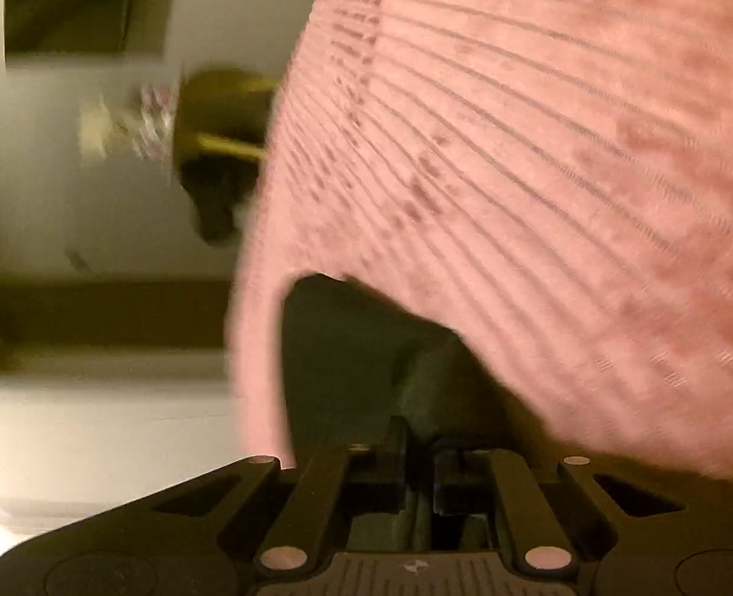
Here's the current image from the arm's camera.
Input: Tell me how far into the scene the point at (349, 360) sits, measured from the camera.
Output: Roughly 192 mm from the viewpoint.
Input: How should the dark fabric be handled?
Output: Pinch a fold of it firmly between the jaws and lift slowly so that it doesn't drag the material underneath.
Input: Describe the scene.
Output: A gripper is holding or touching a dark piece of fabric over a pink, striped textile surface. The view is tilted, with a blurry room behind, including a dark object with yellow parts and a pale floor or wall area.
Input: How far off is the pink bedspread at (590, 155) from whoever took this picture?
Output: 110 mm.
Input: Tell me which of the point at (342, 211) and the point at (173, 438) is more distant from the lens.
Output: I think the point at (173, 438).
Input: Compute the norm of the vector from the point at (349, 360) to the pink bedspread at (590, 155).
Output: Close to 126 mm.
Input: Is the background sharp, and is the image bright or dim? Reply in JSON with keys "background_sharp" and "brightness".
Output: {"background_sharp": false, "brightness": "dim"}
